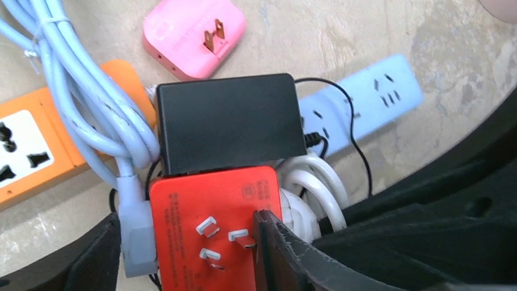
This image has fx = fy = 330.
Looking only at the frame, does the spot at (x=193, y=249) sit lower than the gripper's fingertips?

Yes.

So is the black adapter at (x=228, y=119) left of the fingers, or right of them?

The lateral correction needed for the black adapter at (x=228, y=119) is to the right.

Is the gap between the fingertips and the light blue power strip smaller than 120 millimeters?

No

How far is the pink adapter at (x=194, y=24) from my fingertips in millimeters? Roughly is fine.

The gap between the jaw tips and the pink adapter at (x=194, y=24) is about 140 millimeters.

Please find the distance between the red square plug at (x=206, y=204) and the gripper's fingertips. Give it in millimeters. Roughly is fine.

The Euclidean distance from the gripper fingertips to the red square plug at (x=206, y=204) is 8 millimeters.

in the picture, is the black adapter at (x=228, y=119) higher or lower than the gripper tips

The black adapter at (x=228, y=119) is higher in the picture.

